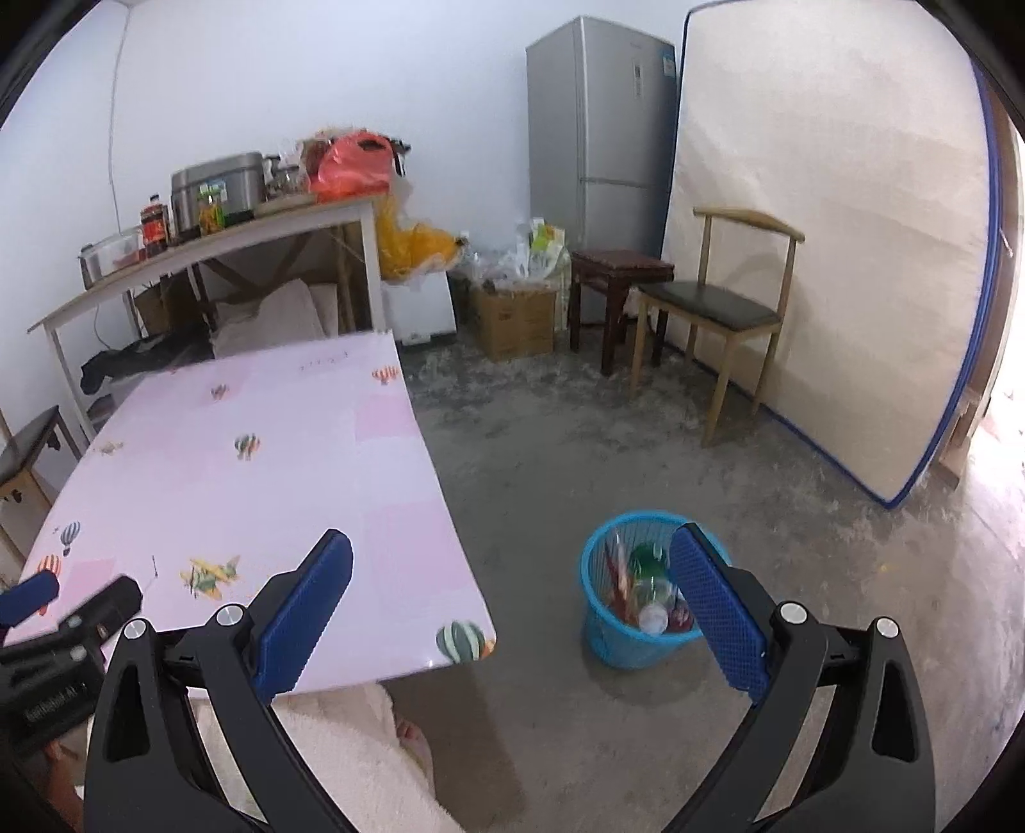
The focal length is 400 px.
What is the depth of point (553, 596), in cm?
74.2
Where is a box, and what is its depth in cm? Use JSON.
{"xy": [514, 322], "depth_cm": 156.1}
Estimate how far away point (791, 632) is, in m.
0.056
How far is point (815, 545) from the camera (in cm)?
75.4
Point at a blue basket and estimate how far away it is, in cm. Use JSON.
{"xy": [621, 646], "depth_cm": 51.9}
